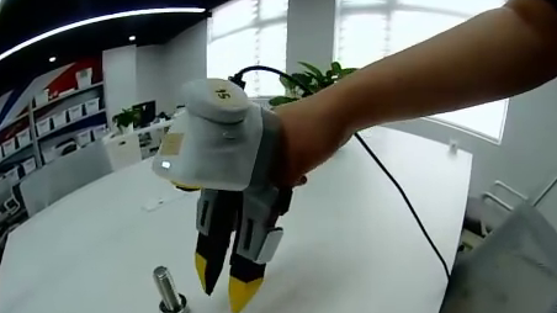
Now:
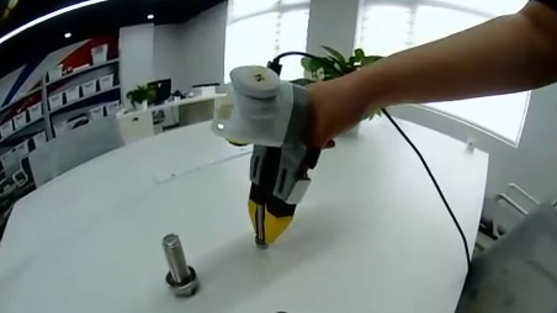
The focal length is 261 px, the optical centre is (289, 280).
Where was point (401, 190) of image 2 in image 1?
[382, 202]
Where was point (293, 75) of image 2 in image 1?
[273, 91]
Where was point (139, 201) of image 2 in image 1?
[130, 230]
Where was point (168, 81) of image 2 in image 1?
[152, 103]
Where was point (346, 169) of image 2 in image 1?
[328, 185]
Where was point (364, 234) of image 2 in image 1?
[345, 251]
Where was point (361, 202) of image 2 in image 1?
[343, 218]
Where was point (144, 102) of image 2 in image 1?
[130, 126]
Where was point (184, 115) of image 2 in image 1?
hidden
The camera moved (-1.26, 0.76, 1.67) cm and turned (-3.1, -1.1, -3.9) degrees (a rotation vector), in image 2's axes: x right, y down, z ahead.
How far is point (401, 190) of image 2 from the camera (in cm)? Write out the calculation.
In image 1: (382, 202)
Lens distortion: too large to triangulate
Estimated depth ≈ 50.7 cm
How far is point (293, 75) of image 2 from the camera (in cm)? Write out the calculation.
In image 1: (273, 91)
Lens distortion: too large to triangulate
Estimated depth ≈ 251.0 cm
